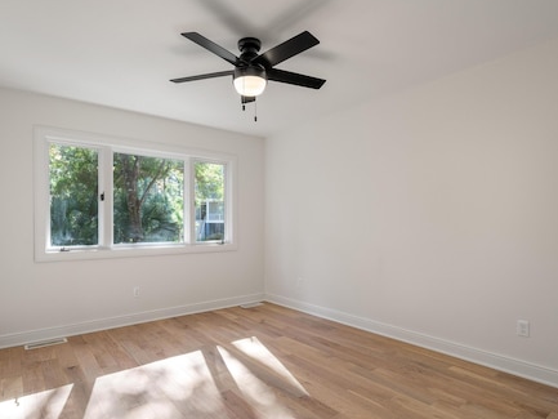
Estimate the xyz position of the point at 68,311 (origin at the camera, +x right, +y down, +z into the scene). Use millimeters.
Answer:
(-2183, 1059, 3479)

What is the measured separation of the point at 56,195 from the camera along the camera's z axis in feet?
11.8

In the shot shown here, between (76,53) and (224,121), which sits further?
(224,121)

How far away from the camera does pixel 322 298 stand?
169 inches

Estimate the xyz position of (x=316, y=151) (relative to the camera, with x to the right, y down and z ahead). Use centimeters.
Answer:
(46, -72, 447)

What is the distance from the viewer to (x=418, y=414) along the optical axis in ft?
6.99

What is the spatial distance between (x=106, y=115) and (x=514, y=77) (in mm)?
3849

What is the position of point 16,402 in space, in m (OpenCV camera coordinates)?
(-1.74, 1.28, 2.17)

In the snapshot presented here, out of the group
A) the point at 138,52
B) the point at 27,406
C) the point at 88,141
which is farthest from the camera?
the point at 88,141

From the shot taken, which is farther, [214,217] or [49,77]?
[214,217]

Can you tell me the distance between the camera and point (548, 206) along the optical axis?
263 cm

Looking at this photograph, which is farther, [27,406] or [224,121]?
[224,121]

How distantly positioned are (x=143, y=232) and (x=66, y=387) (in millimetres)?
2042

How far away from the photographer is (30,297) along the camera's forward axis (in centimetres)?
328

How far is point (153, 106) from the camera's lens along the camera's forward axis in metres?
3.82

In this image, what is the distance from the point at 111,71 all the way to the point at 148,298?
246cm

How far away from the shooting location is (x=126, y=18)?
2272mm

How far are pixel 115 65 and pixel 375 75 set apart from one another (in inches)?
86.6

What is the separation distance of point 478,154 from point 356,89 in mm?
1255

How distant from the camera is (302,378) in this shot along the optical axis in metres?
2.59

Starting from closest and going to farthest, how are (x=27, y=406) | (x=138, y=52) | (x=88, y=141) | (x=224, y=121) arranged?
(x=27, y=406)
(x=138, y=52)
(x=88, y=141)
(x=224, y=121)

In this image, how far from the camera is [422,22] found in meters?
2.38

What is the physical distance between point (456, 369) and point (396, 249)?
1198 millimetres
